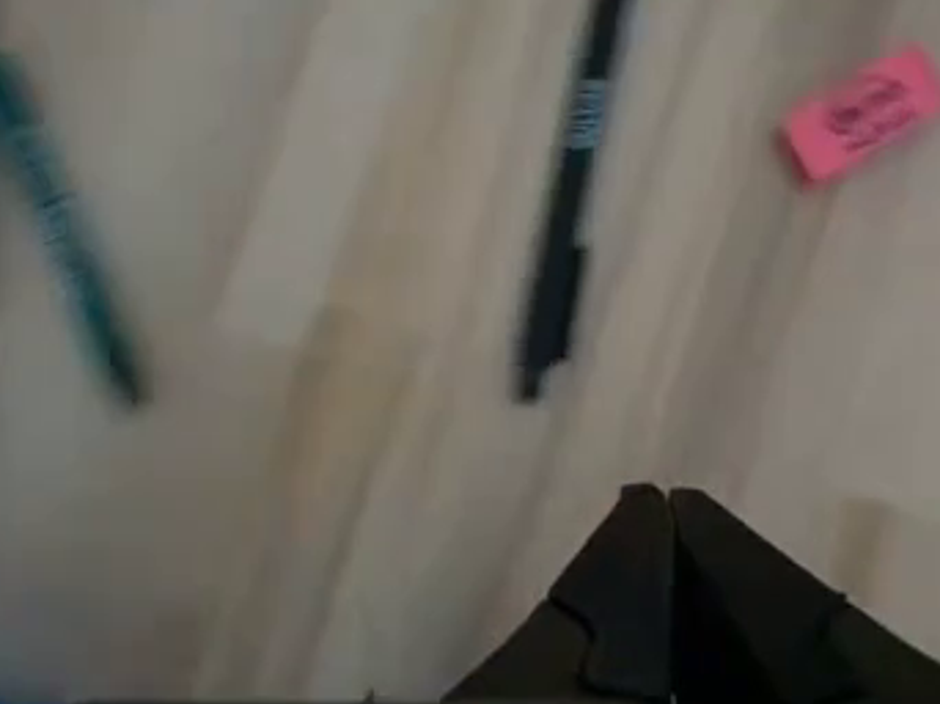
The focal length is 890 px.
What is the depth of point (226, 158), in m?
0.215
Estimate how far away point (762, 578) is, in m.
0.080
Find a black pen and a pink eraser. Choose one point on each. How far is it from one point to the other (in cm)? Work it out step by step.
Black pen: pixel (559, 265), depth ~ 22.8 cm
Pink eraser: pixel (858, 116), depth ~ 23.9 cm
Difference across the image ~ 9.0 cm
Depth difference = 23.9 - 22.8 = 1.1 cm
Distance = sqrt(difference across the image**2 + depth difference**2) = sqrt(9.0**2 + 1.1**2) = 9.1 cm
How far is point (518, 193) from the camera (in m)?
0.227
